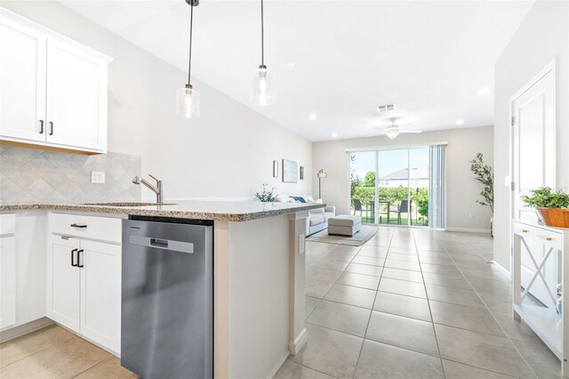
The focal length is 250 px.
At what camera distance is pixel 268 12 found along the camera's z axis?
7.75 feet

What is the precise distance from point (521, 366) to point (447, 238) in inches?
177

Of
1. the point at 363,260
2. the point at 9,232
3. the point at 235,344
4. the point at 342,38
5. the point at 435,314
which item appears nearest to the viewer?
the point at 235,344

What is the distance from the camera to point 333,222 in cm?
539

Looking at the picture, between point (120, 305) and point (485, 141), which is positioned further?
point (485, 141)

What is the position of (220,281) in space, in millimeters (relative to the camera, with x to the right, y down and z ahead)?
(-278, 403, 1074)

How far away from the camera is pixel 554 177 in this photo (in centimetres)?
204

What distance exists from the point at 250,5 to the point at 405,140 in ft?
20.1

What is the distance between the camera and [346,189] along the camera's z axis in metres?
7.95

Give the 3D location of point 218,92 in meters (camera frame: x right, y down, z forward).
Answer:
(-1.12, -1.64, 4.14)

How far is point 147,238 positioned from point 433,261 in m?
3.84

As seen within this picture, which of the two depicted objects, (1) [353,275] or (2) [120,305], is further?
(1) [353,275]

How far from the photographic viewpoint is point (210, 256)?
1070 mm

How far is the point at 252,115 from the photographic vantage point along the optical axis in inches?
204

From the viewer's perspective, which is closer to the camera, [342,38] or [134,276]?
[134,276]

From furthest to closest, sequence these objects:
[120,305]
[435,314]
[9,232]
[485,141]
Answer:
[485,141]
[435,314]
[9,232]
[120,305]

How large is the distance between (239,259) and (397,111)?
207 inches

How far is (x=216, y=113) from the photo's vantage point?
4117 mm

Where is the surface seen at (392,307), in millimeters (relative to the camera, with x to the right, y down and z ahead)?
(965, 1052, 2191)

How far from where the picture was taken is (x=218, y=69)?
11.4ft

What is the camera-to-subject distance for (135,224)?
50.2 inches

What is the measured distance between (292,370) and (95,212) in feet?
4.94

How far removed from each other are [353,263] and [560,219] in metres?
2.24
